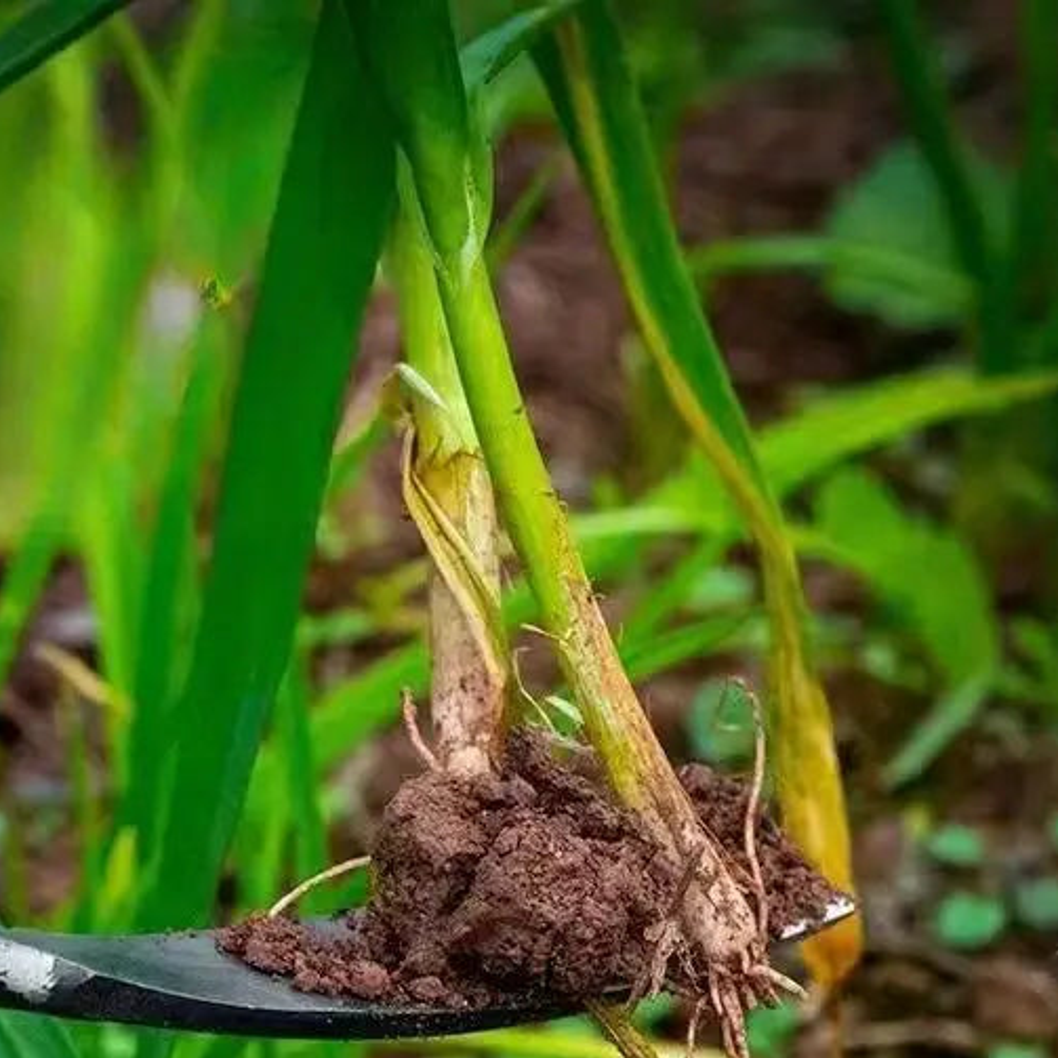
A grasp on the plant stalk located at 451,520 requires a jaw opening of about 0.012 metres.
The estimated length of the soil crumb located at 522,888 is 0.083 metres.
